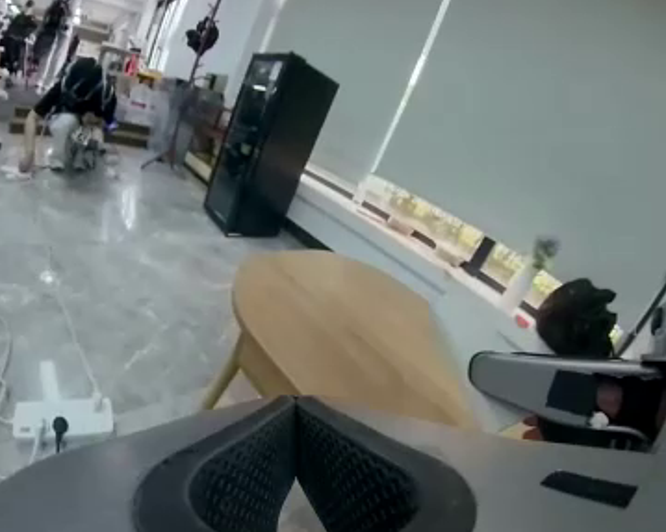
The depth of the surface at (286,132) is 4.6 feet.
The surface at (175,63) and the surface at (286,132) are 11.5 feet apart.
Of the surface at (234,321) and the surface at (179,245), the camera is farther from the surface at (179,245).
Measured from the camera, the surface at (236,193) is 4.8 feet away.
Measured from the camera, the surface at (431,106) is 5.0 feet away.
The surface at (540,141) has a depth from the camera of 4.0 feet.
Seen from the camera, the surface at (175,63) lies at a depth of 10.3 feet.
